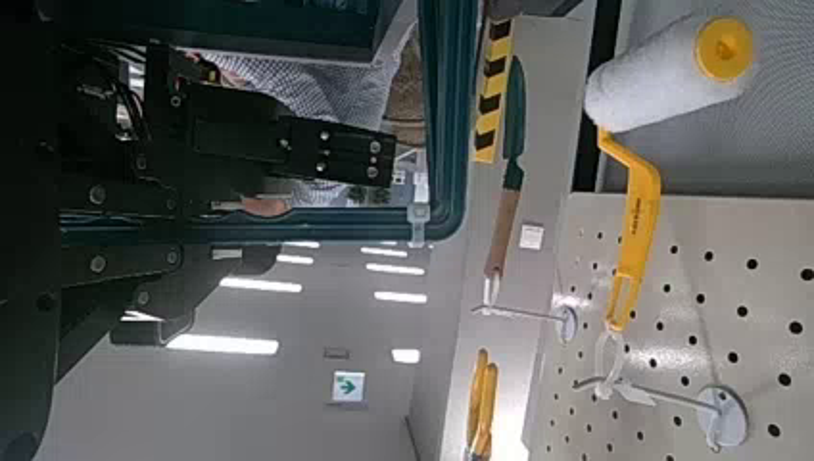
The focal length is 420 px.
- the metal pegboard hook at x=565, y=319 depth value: 17 inches
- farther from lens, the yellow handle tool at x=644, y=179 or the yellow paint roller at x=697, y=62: the yellow handle tool
